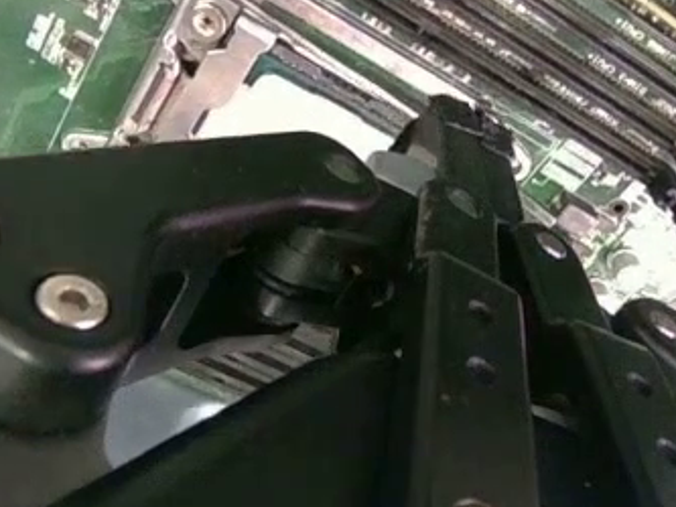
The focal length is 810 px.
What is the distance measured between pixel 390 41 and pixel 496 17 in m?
0.025

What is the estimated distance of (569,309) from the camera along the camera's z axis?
0.356ft

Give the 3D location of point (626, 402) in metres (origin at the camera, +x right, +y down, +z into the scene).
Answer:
(0.031, 0.016, 0.086)

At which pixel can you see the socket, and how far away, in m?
[212, 45], 0.184 m

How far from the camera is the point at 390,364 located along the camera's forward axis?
88 mm

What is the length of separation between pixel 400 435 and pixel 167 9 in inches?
5.43

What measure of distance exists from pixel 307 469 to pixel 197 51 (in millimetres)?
135

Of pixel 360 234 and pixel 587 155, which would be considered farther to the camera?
pixel 587 155

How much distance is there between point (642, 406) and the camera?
0.286ft

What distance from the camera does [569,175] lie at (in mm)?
202

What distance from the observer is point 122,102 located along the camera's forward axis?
0.199 m

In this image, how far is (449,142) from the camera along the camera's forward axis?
13.6 centimetres

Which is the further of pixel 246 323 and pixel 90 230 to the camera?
pixel 246 323

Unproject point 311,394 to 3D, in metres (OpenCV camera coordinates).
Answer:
(-0.002, 0.014, 0.080)

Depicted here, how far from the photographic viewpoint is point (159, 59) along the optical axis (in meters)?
0.186

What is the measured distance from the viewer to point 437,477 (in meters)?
0.067

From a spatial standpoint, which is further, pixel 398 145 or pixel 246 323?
pixel 398 145

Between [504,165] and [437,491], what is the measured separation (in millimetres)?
86
